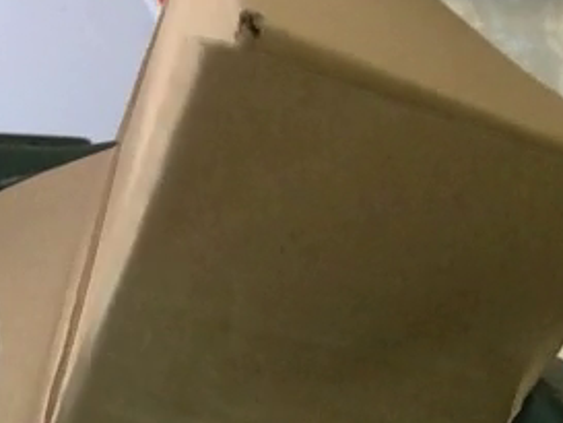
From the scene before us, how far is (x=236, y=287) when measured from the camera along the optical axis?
0.083m

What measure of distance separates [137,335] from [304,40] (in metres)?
0.035

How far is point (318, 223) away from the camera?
80 mm

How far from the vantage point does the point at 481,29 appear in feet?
0.864

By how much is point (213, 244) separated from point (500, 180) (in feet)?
0.093

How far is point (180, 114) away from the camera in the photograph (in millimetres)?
74

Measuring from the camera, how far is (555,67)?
0.238 meters

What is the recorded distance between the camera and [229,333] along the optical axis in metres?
0.086

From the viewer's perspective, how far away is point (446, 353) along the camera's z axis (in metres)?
0.090

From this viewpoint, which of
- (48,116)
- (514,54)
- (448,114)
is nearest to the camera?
(448,114)

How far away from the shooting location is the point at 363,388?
0.300ft

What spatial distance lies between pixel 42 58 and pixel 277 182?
735 mm

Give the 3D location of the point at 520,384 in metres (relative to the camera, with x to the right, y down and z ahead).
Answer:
(0.027, 0.020, 0.096)

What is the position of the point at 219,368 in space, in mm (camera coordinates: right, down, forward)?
(-7, 17, 88)

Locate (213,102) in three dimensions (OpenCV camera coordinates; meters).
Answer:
(-0.006, -0.010, 0.073)

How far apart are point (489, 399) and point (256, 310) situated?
0.099ft

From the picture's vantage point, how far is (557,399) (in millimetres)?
92

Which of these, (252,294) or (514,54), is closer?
(252,294)

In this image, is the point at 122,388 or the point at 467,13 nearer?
the point at 122,388

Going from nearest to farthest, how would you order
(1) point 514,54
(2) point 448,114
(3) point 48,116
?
(2) point 448,114 < (1) point 514,54 < (3) point 48,116

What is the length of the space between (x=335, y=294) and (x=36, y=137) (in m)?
0.263

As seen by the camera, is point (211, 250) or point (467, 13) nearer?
point (211, 250)
